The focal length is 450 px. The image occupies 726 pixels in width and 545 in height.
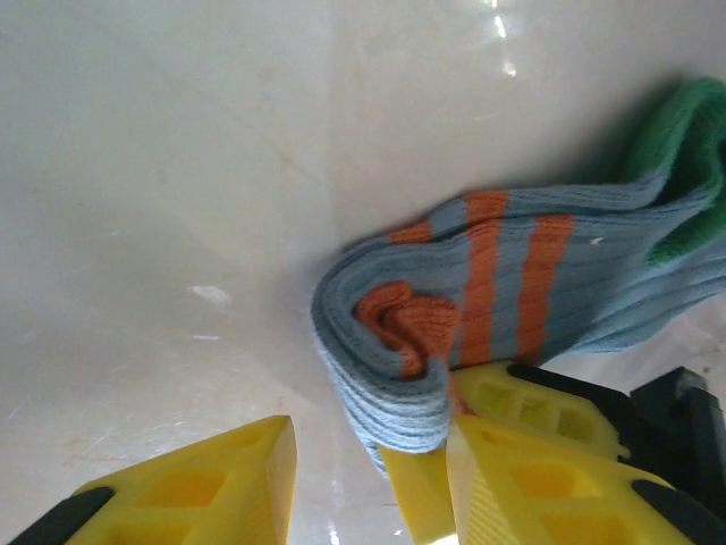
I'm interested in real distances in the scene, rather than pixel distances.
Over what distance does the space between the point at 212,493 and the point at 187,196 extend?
5.1 centimetres

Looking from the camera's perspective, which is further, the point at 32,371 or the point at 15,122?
the point at 32,371

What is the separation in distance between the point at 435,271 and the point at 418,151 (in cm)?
3.0

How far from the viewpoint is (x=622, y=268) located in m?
0.132

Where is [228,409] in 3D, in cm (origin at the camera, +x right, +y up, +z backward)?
(-3.8, -3.9, -12.5)

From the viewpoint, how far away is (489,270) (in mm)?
117

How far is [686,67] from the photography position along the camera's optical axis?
113 millimetres

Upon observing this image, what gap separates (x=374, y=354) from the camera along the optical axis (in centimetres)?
9.7

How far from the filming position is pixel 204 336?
0.104 metres

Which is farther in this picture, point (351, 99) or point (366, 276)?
point (366, 276)

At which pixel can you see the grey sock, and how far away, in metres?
[533,284], 0.125 metres

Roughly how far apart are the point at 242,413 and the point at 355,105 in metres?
0.092

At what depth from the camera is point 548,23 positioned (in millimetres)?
89

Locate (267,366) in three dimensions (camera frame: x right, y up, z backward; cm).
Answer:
(-2.6, -2.5, -12.0)

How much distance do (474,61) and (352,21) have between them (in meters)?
0.028

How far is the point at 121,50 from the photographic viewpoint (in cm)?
6.4

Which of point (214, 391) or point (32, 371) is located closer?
point (32, 371)

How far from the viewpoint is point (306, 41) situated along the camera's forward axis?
2.88 inches
